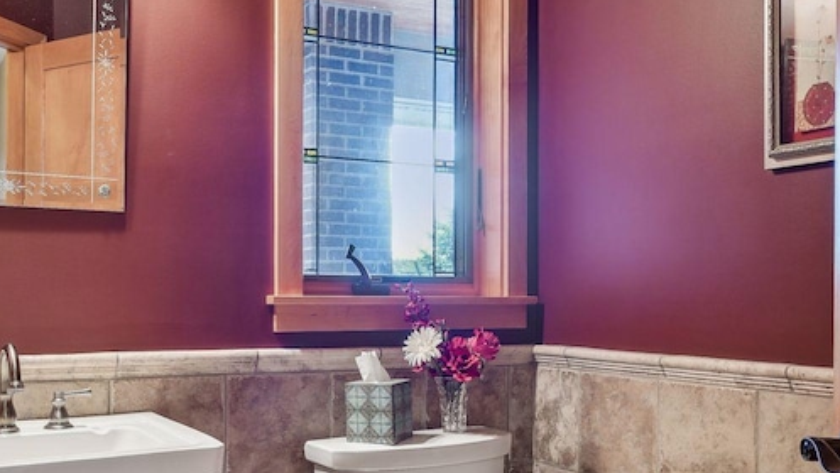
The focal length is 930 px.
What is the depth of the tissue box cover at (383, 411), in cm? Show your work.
Edge pixels: (345, 411), (412, 411)
Actual size ~ 14.8 cm
Size in the image = 412 - 345 = 67 px
Distance from the camera = focal length * actual size / size in the image = 930 * 14.8 / 67 = 205.4 cm
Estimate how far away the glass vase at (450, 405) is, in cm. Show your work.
Edge pixels: (450, 378), (456, 433)
Actual size ~ 12.7 cm
Size in the image = sqrt((456 - 450)**2 + (433 - 378)**2) = 55 px
Distance from the camera = focal length * actual size / size in the image = 930 * 12.7 / 55 = 214.7 cm
